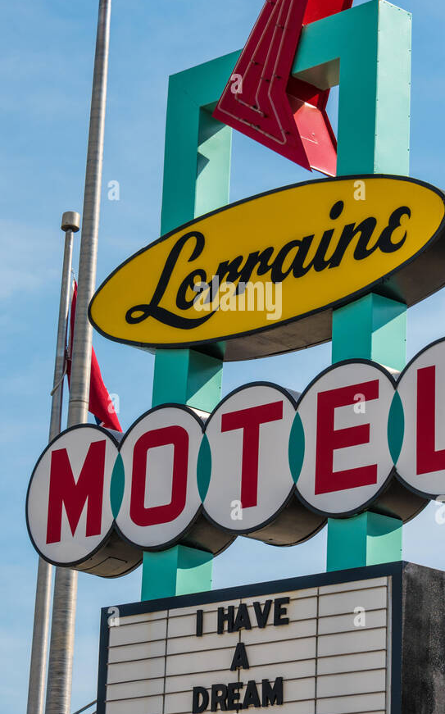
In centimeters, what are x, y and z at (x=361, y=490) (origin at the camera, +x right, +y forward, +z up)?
(113, 1212, -108)

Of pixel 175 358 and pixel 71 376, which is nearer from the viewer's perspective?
pixel 175 358

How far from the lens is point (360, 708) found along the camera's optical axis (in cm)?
1153

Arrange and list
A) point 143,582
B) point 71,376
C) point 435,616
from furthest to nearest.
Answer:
point 71,376 → point 143,582 → point 435,616

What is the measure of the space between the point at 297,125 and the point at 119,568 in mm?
4629

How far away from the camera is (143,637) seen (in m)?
13.6

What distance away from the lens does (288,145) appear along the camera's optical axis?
1440cm

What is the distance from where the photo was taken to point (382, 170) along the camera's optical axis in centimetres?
1311

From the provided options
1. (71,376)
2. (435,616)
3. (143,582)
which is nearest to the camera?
(435,616)

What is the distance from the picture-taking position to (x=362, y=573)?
39.0 feet

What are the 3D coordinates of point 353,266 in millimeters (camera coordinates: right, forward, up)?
(1130, 12863, 777)

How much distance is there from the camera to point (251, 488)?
42.8 ft

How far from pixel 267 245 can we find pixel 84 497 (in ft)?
10.1

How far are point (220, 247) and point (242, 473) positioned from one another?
92.5 inches

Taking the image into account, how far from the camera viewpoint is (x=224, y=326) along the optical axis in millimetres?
13982

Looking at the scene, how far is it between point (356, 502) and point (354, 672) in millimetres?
1357

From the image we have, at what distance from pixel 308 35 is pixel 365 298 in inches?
117

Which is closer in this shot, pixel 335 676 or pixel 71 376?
pixel 335 676

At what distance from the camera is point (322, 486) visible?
12423 millimetres

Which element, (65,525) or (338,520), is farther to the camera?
(65,525)

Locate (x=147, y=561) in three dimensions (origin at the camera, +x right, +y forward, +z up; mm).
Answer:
(-696, 13989, -1911)

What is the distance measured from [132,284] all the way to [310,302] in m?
2.60

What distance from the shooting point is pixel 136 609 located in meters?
13.8
